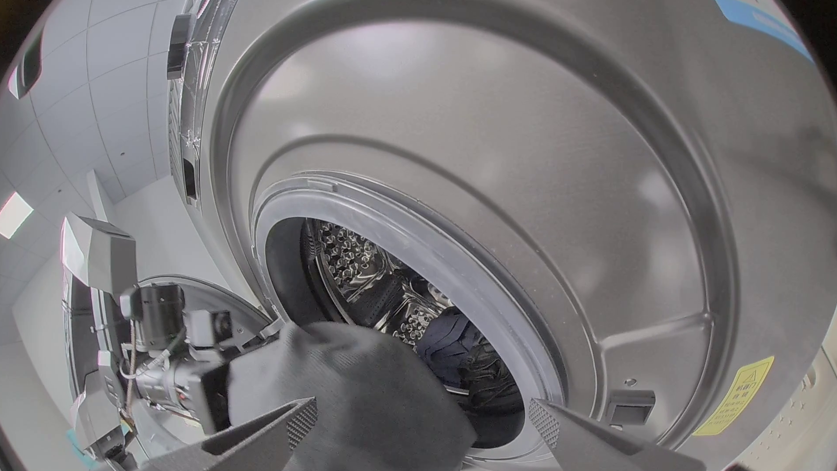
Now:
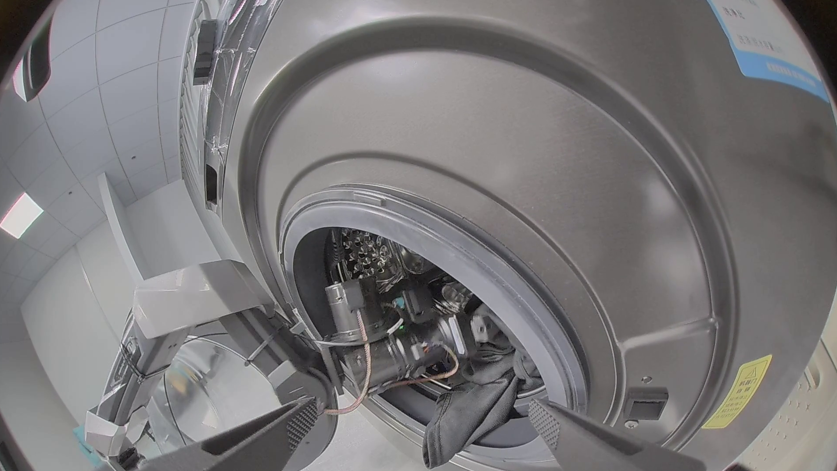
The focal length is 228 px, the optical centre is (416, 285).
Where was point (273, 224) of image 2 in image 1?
[246, 215]
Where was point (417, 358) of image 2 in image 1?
moved
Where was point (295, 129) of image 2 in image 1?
[261, 114]
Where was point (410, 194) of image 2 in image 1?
[371, 179]
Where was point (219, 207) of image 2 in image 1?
[198, 201]
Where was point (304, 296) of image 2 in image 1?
[281, 291]
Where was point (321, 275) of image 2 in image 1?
[299, 270]
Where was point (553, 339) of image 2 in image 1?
[527, 340]
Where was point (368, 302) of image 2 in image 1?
moved
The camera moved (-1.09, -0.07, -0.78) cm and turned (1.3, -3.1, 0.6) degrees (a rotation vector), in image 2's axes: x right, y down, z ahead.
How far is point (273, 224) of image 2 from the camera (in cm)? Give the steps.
Match in image 1: (246, 215)
Lens distortion: too large to triangulate
Depth by eye ≈ 19.6 cm
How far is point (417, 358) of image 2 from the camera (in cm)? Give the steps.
Match in image 1: it moved, so can't triangulate
Depth by eye ≈ 22.1 cm
